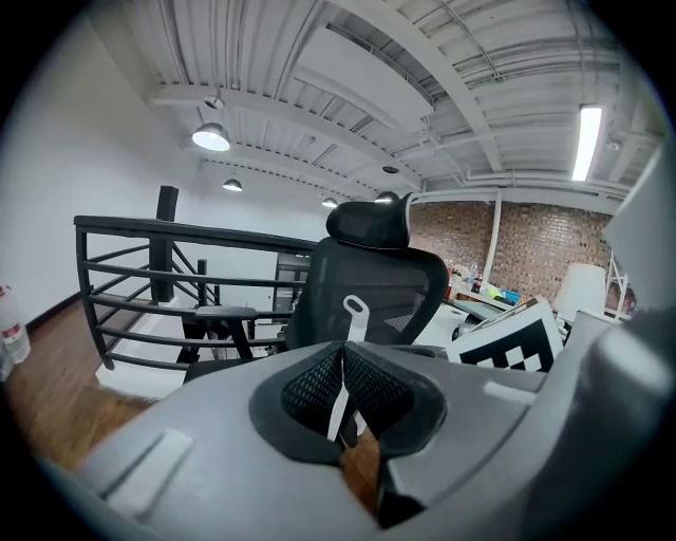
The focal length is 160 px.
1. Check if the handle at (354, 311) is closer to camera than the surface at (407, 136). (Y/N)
Y
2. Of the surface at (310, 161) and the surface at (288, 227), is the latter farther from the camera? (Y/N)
Y
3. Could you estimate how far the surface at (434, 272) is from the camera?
~0.28 meters
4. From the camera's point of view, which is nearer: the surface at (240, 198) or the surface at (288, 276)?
The surface at (240, 198)
